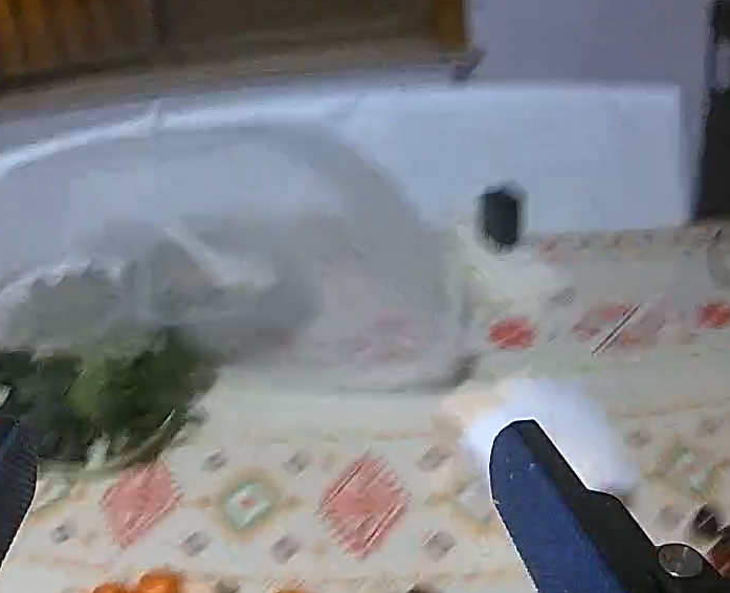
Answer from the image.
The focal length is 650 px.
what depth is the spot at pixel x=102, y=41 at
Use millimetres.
1521 mm or so.

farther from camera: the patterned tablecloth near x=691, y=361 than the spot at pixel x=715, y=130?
No.

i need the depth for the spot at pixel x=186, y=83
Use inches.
57.3 in from the camera.

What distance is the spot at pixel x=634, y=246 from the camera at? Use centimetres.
The camera is 79.0 cm from the spot at pixel x=634, y=246.

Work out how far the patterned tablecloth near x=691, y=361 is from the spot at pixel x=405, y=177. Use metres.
Approximately 0.577 m.

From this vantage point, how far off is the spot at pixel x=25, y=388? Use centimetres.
The depth is 53.1 cm.

